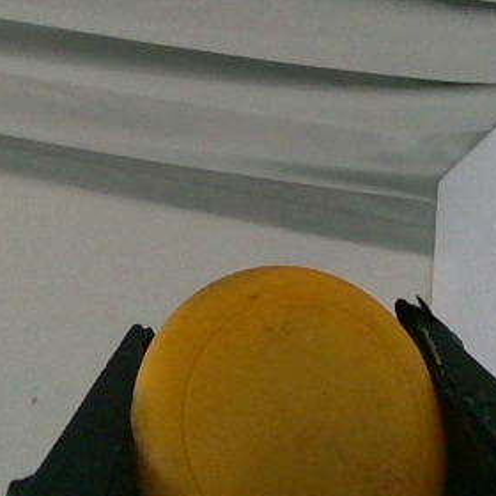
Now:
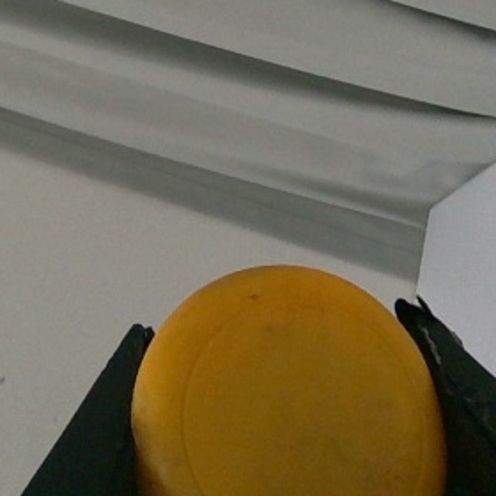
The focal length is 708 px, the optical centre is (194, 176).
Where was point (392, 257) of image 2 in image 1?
[405, 234]
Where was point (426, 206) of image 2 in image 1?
[433, 179]
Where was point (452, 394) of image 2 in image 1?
on the gripper
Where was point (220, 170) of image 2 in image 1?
[226, 169]
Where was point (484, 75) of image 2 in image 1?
[469, 44]
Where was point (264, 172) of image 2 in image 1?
[269, 165]
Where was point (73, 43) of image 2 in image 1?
[64, 63]
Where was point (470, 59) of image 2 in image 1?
[452, 31]
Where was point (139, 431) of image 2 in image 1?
on the gripper
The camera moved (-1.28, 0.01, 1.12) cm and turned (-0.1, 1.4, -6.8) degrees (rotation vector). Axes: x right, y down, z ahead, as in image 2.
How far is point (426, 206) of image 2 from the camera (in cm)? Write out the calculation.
Match in image 1: (433, 179)
Lens distortion: small
Corrected for the turn = (433, 179) rotated by (0.1, -1.4, 6.8) degrees = (412, 205)
Disparity in x = 412 - 426 = -14 px
Pixels from centre = 412 - 194 = 218 px
Depth = (focal length * move right - pixels from centre * move ahead) / disparity = (708 * (-1.28) - 218 * 1.12) / (-14) = (-906.24 - 244.16) / (-14) = -1150.4 / (-14) = 82.2 cm
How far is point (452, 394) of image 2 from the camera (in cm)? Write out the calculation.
Match in image 1: it moves with the camera, so can't triangulate
Depth by eye: about 8.0 cm
